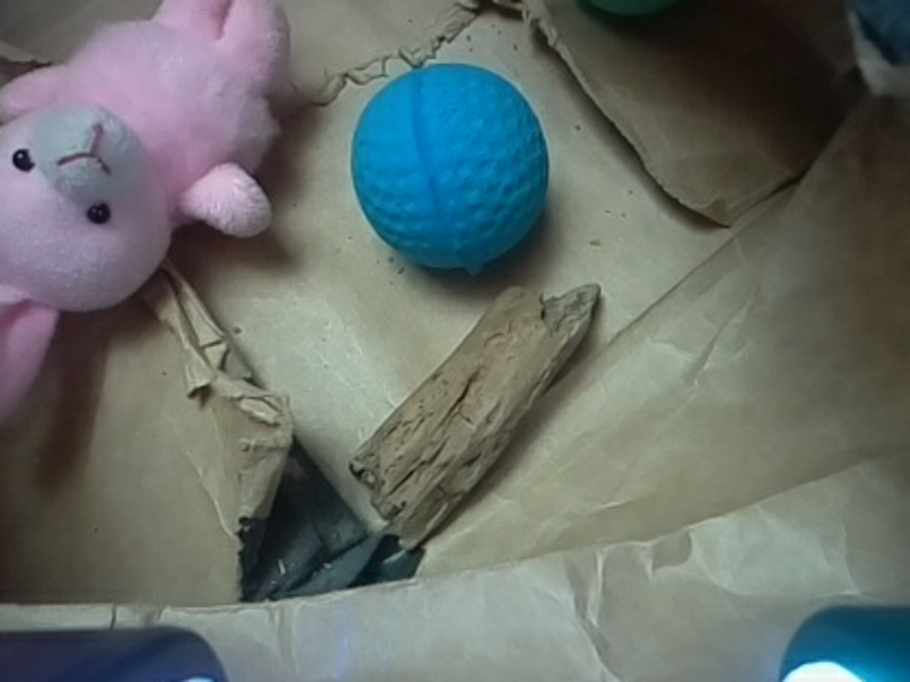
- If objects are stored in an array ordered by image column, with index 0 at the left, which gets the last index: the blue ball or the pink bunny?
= the blue ball
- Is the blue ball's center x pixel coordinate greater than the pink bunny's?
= yes
